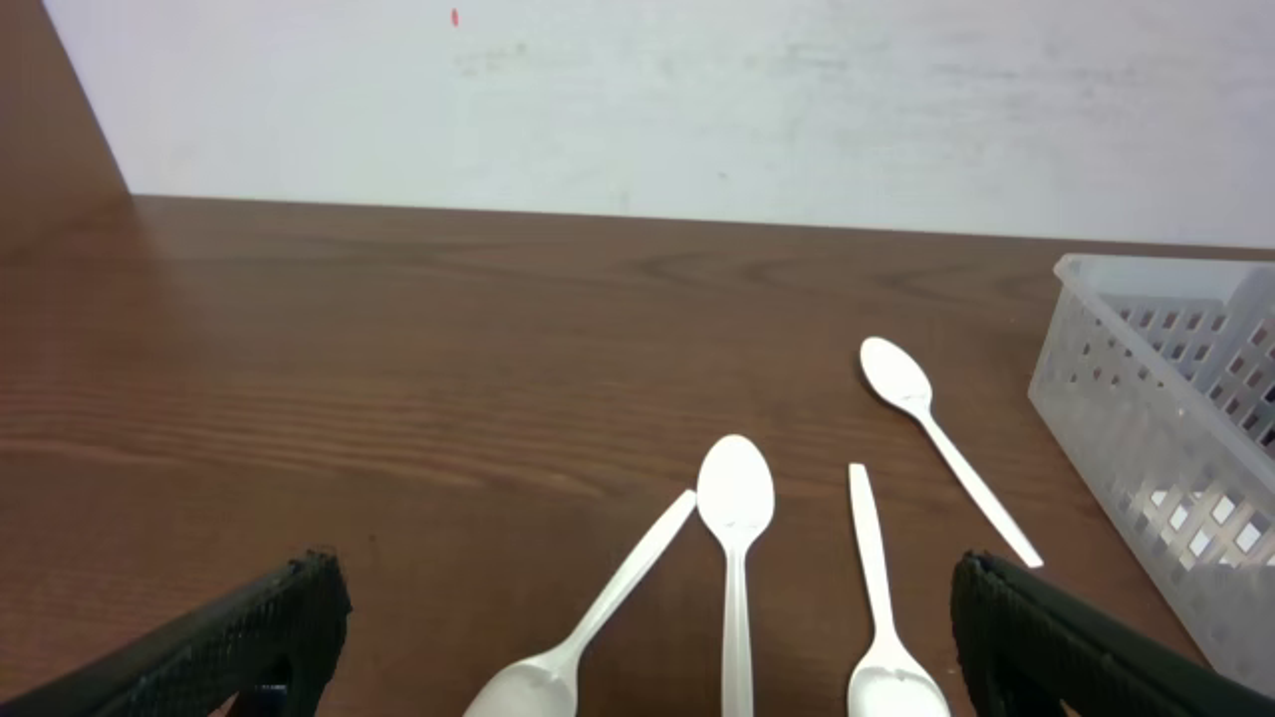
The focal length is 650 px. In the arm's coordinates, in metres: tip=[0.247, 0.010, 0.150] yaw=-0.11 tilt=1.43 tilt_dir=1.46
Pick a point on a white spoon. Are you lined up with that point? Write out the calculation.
White spoon: at (891, 688)
Spot straight below the gripper: below the image
Gap right in the image ≈ 0.097 m
Gap up in the image ≈ 0.067 m
Image right, in the arm's axes = (cos(yaw), sin(yaw)) = (cos(-0.11), sin(-0.11)) = (0.994, -0.110)
Image up, in the arm's axes = (-sin(yaw), cos(yaw)) = (0.110, 0.994)
Move = gap right · image right + gap up · image up = 0.097 · (0.994, -0.110) + 0.067 · (0.110, 0.994) = (0.104, 0.056) m
New position = tip + move = (0.247, 0.010) + (0.104, 0.056) = (0.351, 0.066) m
Distance to move = √(0.104² + 0.056²) = 0.118 m
Lined up (within 0.02 m)? 0.118 ≥ 0.02, so no
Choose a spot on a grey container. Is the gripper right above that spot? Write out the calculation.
Grey container: at (1152, 381)
Spot straight below the gripper: below the image
Gap right in the image ≈ 0.224 m
Gap up in the image ≈ 0.165 m
Image right, in the arm's axes = (cos(yaw), sin(yaw)) = (cos(-0.11), sin(-0.11)) = (0.994, -0.110)
Image up, in the arm's axes = (-sin(yaw), cos(yaw)) = (0.110, 0.994)
Move = gap right · image right + gap up · image up = 0.224 · (0.994, -0.110) + 0.165 · (0.110, 0.994) = (0.241, 0.139) m
New position = tip + move = (0.247, 0.010) + (0.241, 0.139) = (0.488, 0.149) m
Distance to move = √(0.241² + 0.139²) = 0.278 m
Lined up (within 0.02 m)? 0.278 ≥ 0.02, so no
